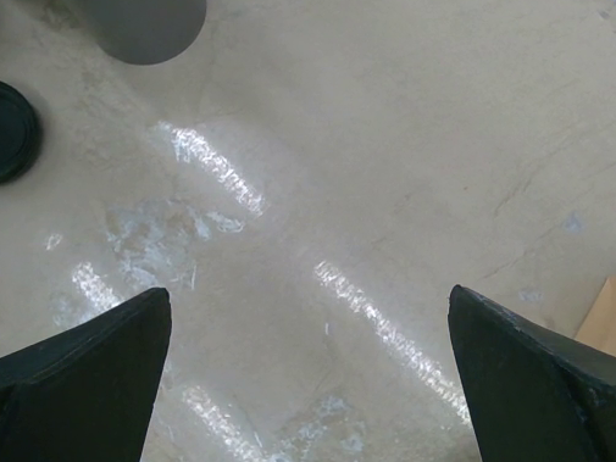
The spot at (139, 205) lies at roughly 16in from the camera.
The spot at (22, 415) has a depth from the camera of 3in.
Of the spot at (62, 17) and the spot at (129, 328), the one sitting further away is the spot at (62, 17).
As far as I can tell, the spot at (73, 82) is 17in from the camera.
Seen from the camera, the spot at (353, 309) lies at a depth of 15in.
